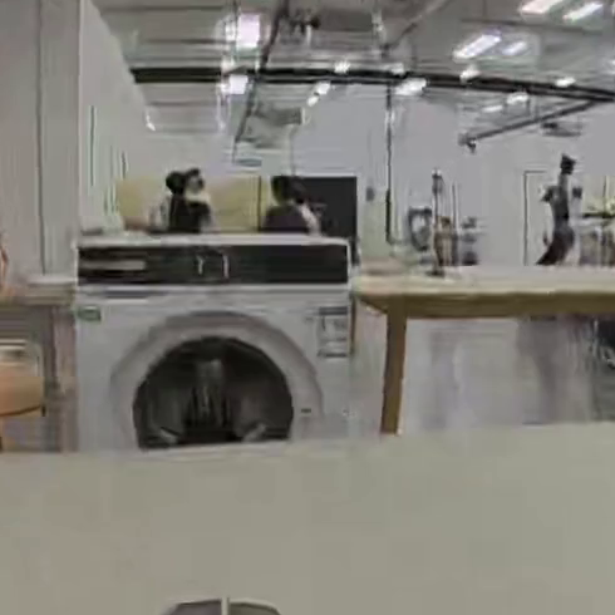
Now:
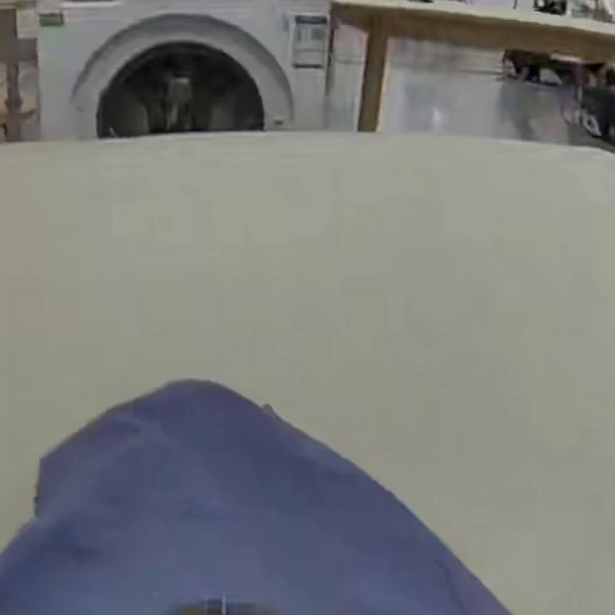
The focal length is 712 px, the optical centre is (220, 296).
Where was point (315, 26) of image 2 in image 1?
[337, 316]
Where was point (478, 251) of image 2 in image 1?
[500, 566]
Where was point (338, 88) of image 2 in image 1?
[362, 371]
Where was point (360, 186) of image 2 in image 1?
[389, 499]
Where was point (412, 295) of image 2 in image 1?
out of view
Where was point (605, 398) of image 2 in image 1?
out of view
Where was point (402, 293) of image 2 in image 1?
out of view
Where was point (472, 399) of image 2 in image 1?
out of view
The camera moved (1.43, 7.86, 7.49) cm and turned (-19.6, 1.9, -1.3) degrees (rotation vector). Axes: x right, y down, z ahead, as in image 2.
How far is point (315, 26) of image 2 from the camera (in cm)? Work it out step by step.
In image 1: (337, 316)
Lens distortion: too large to triangulate
Depth ≈ 133.8 cm
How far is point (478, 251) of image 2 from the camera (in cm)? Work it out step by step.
In image 1: (500, 566)
Lens distortion: too large to triangulate
Depth ≈ 59.5 cm
